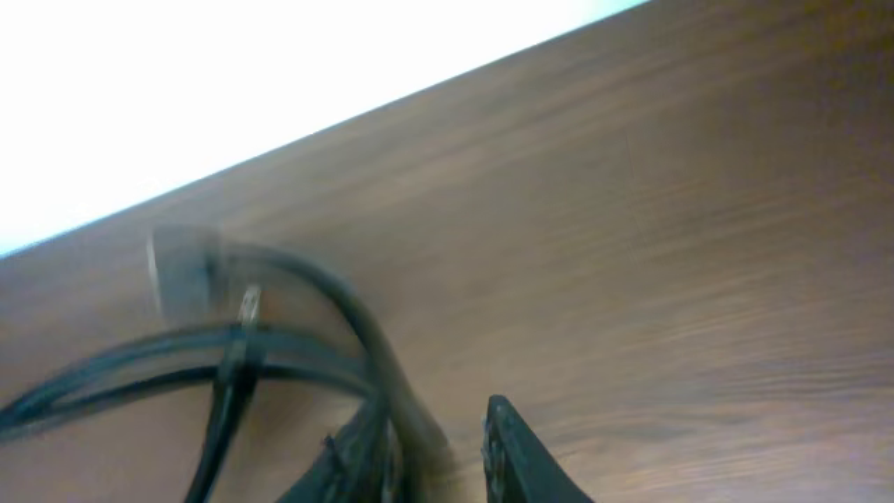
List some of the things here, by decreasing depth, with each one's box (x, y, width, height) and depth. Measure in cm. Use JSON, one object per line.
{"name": "black cable", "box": [0, 365, 373, 78], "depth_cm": 49.5}
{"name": "black cable", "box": [184, 340, 80, 163], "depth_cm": 44.6}
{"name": "black cable", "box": [0, 324, 366, 106], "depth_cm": 44.3}
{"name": "black cable", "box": [224, 245, 223, 217], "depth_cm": 36.9}

